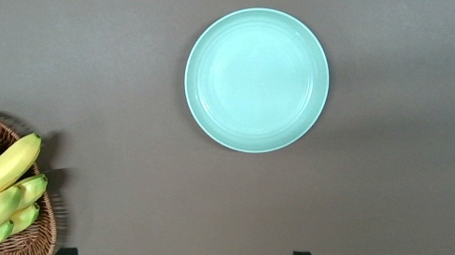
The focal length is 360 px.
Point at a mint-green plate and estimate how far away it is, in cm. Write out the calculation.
Location: (256, 72)
Endpoints: (185, 80), (328, 80)
Span in pixels = 328 - 185 = 143 px
Actual span ~ 19.8 cm
Distance from the camera = focal length * actual span / span in pixels = 360 * 19.8 / 143 = 49.8 cm
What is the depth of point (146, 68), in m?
0.53
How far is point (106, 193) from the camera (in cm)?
57.0
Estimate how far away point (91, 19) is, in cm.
51.6
